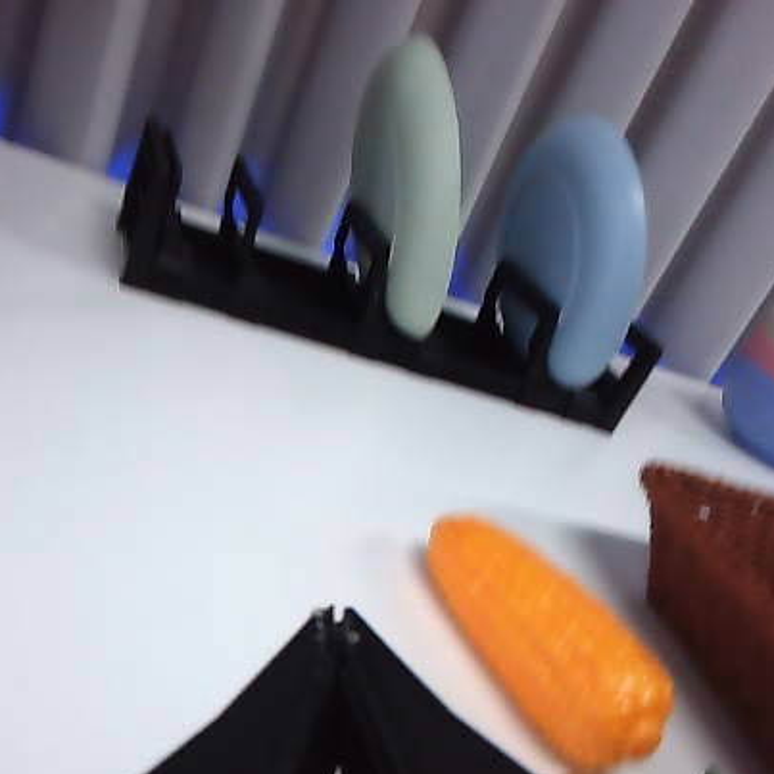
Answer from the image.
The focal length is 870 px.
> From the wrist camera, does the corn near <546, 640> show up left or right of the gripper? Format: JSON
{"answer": "right"}
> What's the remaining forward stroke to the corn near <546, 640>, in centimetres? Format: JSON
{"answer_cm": 18}
